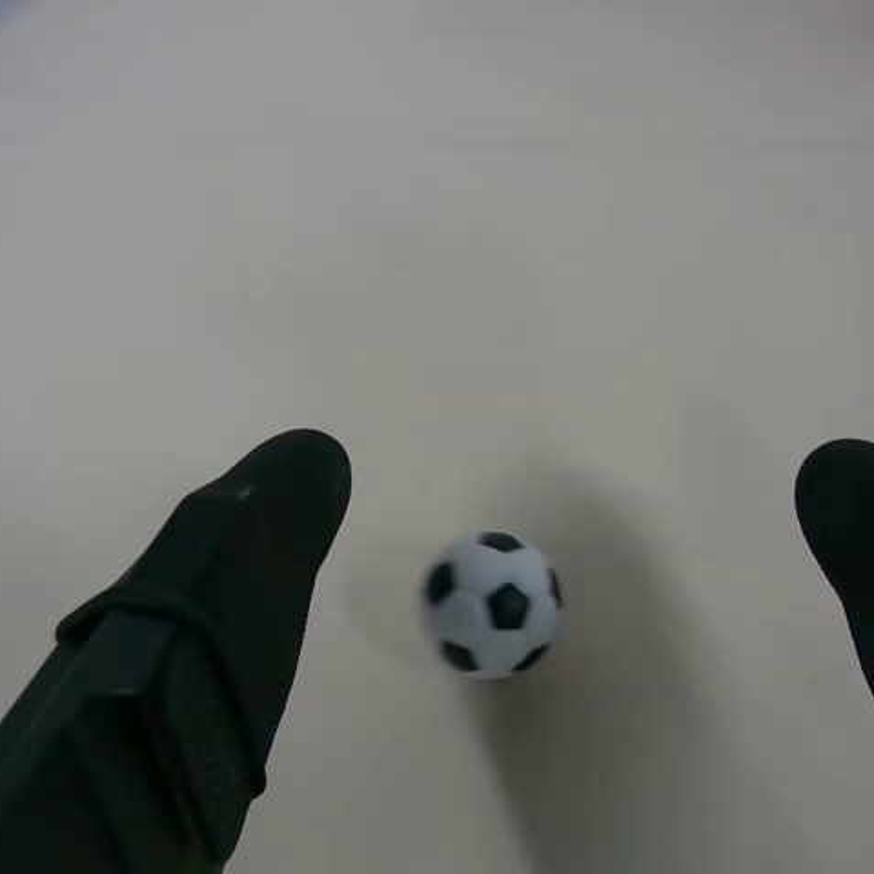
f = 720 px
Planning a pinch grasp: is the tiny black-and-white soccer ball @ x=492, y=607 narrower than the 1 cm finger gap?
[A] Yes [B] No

[B]

